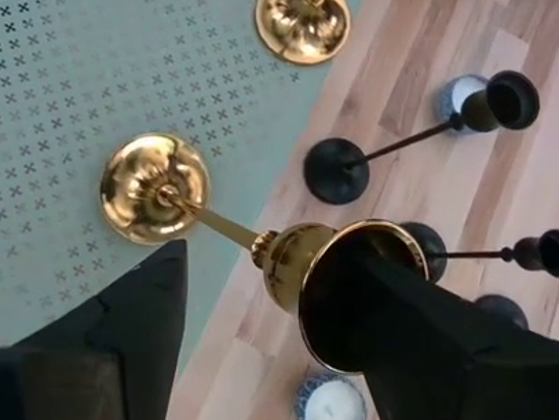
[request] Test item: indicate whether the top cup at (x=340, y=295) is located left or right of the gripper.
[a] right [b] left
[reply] a
